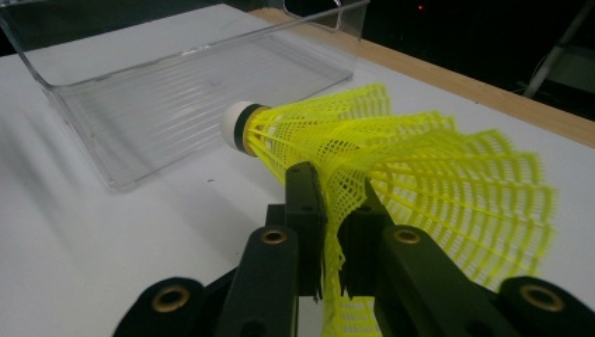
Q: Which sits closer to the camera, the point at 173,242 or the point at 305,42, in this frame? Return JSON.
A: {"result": "point at 173,242"}
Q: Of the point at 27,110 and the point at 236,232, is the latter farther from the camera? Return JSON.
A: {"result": false}
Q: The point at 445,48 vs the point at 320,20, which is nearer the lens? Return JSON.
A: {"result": "point at 320,20"}
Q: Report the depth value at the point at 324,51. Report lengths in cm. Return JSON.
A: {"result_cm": 26.8}
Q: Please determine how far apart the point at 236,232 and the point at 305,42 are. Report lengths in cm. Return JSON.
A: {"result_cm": 15.7}
